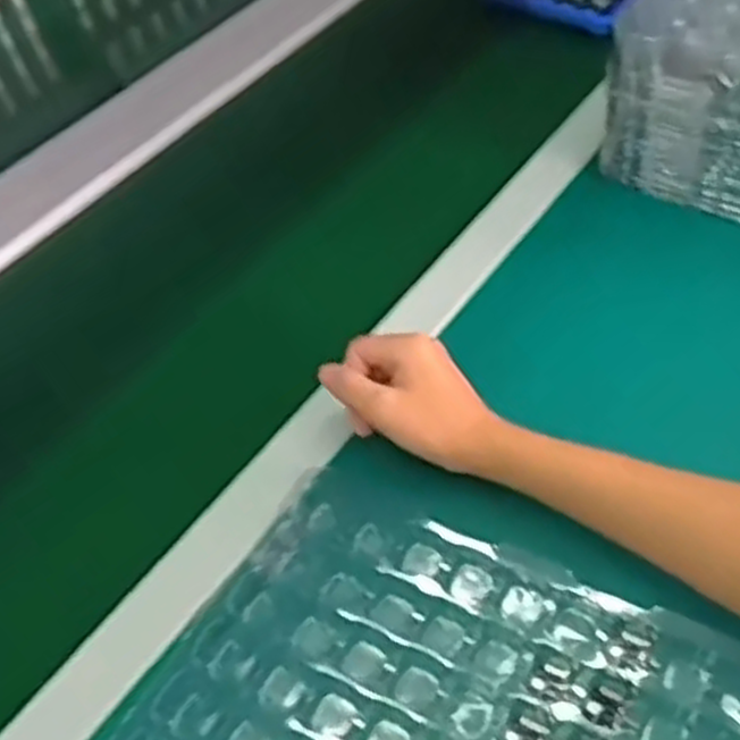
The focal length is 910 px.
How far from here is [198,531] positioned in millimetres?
580

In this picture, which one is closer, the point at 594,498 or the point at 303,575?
the point at 594,498

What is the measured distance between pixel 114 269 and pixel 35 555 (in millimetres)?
237

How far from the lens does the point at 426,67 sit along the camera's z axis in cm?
81.4

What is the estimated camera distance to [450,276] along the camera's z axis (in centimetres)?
78.9

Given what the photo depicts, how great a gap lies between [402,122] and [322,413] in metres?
0.313

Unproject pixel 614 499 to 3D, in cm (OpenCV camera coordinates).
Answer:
(13.3, 7.0, 47.7)

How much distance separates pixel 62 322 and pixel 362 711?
424 mm

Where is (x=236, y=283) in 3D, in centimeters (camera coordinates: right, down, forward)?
(-10.6, -7.3, 78.4)

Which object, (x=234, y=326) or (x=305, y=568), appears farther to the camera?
(x=234, y=326)

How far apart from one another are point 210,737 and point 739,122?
51.3 centimetres

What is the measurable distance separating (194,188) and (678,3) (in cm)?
40.4

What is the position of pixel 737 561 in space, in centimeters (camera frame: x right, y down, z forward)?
(18.5, 9.7, 43.5)

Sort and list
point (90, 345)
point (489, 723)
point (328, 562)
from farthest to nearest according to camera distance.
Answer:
point (90, 345)
point (328, 562)
point (489, 723)

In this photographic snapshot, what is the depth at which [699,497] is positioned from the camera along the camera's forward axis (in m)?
0.450

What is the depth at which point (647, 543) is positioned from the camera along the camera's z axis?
47.0 centimetres

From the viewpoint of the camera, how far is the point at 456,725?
472 millimetres

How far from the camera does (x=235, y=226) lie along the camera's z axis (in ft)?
2.539

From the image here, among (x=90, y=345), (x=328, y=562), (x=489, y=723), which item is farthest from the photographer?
(x=90, y=345)

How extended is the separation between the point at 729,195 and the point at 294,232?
14.04 inches

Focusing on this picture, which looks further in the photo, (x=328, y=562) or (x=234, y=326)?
(x=234, y=326)

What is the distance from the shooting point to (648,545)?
1.539 feet

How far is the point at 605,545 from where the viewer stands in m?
0.492
